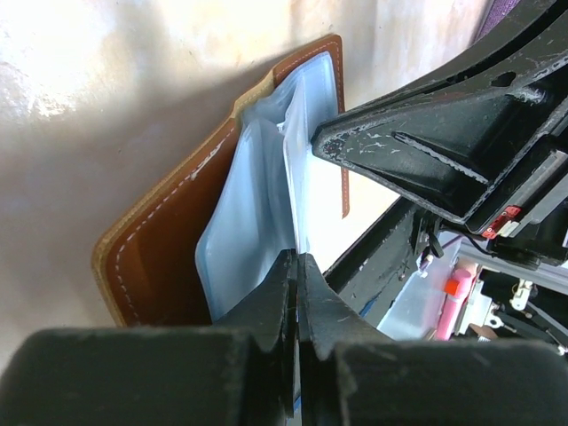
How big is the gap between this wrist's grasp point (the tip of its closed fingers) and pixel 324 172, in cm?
7.3

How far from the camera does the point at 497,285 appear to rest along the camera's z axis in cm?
136.1

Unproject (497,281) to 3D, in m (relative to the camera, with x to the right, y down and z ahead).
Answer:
(0.777, 0.251, 1.364)

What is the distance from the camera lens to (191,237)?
0.445ft

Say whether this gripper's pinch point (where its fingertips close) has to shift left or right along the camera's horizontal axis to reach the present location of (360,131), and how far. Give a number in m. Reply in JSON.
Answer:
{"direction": "right", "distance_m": 0.029}

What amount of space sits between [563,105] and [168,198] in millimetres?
150

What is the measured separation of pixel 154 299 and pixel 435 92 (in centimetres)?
13.6

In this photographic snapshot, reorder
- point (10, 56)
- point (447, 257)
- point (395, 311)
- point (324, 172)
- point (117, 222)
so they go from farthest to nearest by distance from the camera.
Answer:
point (447, 257) → point (395, 311) → point (324, 172) → point (117, 222) → point (10, 56)

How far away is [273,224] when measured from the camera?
0.160 metres

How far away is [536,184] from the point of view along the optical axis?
15.9 centimetres

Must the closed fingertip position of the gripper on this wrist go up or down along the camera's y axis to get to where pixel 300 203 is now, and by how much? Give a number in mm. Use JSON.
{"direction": "up", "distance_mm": 24}

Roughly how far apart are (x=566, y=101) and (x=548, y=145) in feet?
0.058

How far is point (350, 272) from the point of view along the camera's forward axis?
30.9 centimetres

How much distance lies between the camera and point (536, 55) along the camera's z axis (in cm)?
14.2

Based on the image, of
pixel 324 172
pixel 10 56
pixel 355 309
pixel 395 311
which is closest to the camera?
pixel 10 56

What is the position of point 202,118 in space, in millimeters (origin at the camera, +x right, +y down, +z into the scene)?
(-27, -32, 130)

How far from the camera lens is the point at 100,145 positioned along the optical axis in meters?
0.104

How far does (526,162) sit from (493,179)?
14mm

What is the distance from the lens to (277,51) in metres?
0.150

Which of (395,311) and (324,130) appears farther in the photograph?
(395,311)

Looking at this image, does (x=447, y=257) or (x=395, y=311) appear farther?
(x=447, y=257)

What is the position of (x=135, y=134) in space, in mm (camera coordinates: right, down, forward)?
(-43, -23, 111)

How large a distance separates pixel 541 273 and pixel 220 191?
0.790m

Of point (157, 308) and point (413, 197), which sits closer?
point (157, 308)

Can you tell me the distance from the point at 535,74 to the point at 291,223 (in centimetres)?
10.9

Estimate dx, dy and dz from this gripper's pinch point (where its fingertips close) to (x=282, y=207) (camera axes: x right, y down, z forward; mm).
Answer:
(-5, -22, 9)

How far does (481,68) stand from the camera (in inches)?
6.38
